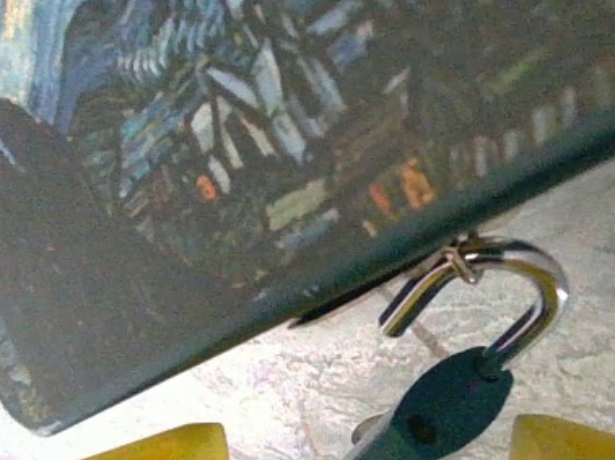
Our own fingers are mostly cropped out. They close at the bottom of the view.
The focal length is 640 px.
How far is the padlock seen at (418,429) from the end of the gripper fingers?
Approx. 0.3 inches.
